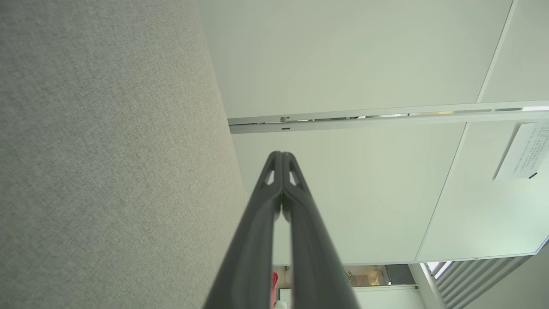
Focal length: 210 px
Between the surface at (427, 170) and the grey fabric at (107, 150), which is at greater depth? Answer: surface at (427, 170)
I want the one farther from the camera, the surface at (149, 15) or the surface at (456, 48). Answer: surface at (456, 48)
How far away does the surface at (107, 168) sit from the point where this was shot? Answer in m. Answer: 0.167
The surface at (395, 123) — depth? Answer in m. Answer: 0.831
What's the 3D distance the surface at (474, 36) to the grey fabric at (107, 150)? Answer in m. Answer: 1.002
